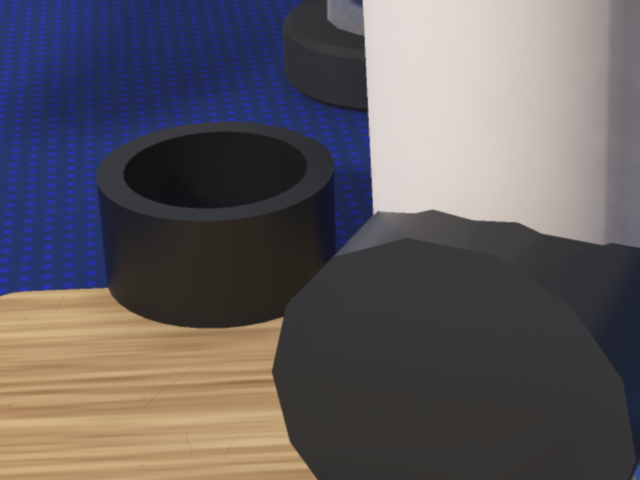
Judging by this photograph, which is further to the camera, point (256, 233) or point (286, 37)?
point (286, 37)

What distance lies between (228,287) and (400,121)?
0.295 meters

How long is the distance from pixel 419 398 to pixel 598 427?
0.128ft

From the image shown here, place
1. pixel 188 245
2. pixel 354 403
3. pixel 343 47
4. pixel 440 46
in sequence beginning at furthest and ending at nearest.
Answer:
pixel 343 47, pixel 188 245, pixel 354 403, pixel 440 46

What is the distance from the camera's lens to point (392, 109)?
322 mm

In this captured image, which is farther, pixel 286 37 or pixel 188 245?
pixel 286 37

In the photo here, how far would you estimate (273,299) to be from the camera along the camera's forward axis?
617 millimetres

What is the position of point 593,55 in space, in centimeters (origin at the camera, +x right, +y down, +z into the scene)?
(5.4, -3.6, 30.4)

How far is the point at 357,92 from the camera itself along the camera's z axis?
0.807m

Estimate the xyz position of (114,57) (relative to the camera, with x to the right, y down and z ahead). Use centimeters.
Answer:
(-11.9, -10.6, 89.8)

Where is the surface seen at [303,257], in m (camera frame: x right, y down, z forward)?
(-0.007, 0.007, 0.619)

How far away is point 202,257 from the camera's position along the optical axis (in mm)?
601

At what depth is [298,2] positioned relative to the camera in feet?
3.209

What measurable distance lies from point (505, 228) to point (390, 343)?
35mm

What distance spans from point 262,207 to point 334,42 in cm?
22.8

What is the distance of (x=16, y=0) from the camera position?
99.5 centimetres

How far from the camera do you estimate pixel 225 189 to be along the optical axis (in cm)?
68.4

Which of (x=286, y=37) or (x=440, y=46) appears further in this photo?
(x=286, y=37)

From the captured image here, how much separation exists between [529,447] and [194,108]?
0.529 meters

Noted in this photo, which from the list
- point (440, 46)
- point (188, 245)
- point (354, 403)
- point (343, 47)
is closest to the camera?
point (440, 46)

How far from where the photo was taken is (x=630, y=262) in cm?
32.8

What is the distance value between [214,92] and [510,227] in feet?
1.787

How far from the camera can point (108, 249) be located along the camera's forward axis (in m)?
0.630
